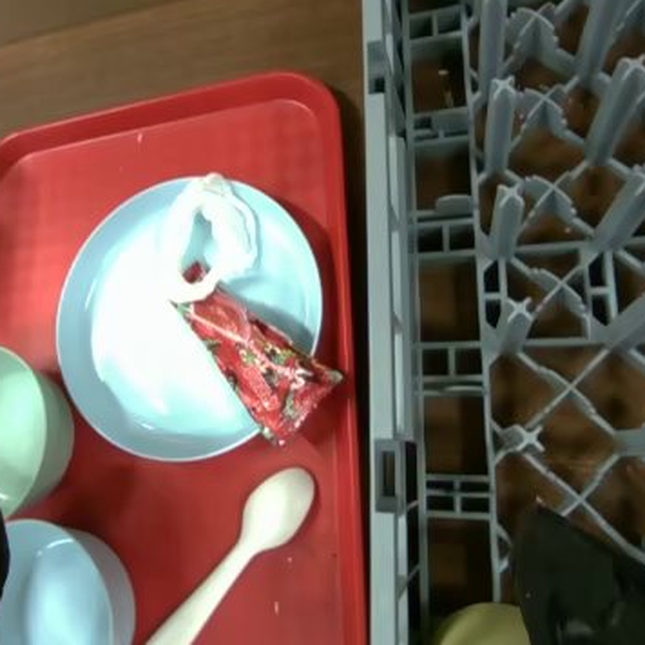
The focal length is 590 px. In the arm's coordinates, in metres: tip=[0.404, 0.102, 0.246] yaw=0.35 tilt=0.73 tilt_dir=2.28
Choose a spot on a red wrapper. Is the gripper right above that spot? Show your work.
Red wrapper: at (278, 379)
Spot straight below the gripper: (374, 493)
Gap right in the image: about -0.061 m
Gap up in the image: about 0.058 m
Image right, in the arm's axes = (cos(yaw), sin(yaw)) = (cos(0.35), sin(0.35)) = (0.939, 0.343)
Image up, in the arm's axes = (-sin(yaw), cos(yaw)) = (-0.343, 0.939)
Move = gap right * image right + gap up * image up = -0.061 * (0.939, 0.343) + 0.058 * (-0.343, 0.939) = (-0.077, 0.034) m
New position = tip + move = (0.404, 0.102) + (-0.077, 0.034) = (0.327, 0.136) m
Distance to move = sqrt((-0.077)^2 + 0.034^2) = 0.084 m
Lined up (within 0.02 m)? 0.084 >= 0.02, so no
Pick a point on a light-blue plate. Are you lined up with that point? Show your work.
Light-blue plate: at (153, 397)
Spot straight below the gripper: (374, 493)
Gap right in the image: about -0.154 m
Gap up in the image: about 0.054 m
Image right, in the arm's axes = (cos(yaw), sin(yaw)) = (cos(0.35), sin(0.35)) = (0.939, 0.343)
Image up, in the arm's axes = (-sin(yaw), cos(yaw)) = (-0.343, 0.939)
Move = gap right * image right + gap up * image up = -0.154 * (0.939, 0.343) + 0.054 * (-0.343, 0.939) = (-0.163, -0.002) m
New position = tip + move = (0.404, 0.102) + (-0.163, -0.002) = (0.241, 0.100) m
Distance to move = sqrt((-0.163)^2 + (-0.002)^2) = 0.163 m
Lined up (within 0.02 m)? 0.163 >= 0.02, so no
